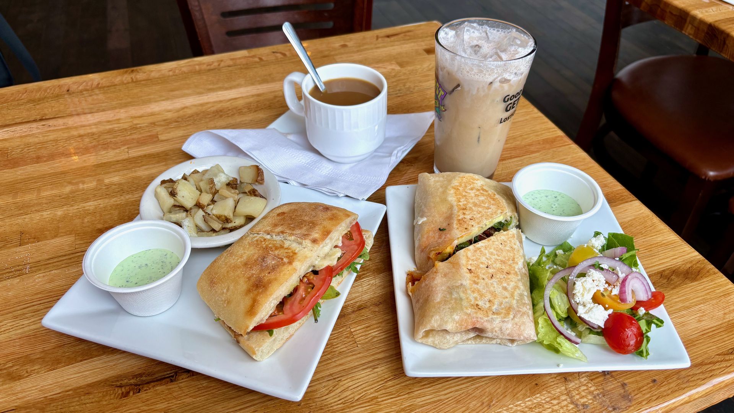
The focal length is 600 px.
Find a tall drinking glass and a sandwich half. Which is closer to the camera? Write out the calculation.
Tall drinking glass: pixel (477, 90), depth ~ 49.9 cm
Sandwich half: pixel (282, 272), depth ~ 43.3 cm
Comparison: 43.3 < 49.9
Closer to the camera: sandwich half
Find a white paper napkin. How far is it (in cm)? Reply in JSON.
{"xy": [310, 160], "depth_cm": 58.8}
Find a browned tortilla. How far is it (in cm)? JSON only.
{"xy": [476, 295], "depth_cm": 43.1}
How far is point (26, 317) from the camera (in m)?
0.45
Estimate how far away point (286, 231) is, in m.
0.47
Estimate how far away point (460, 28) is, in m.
0.53
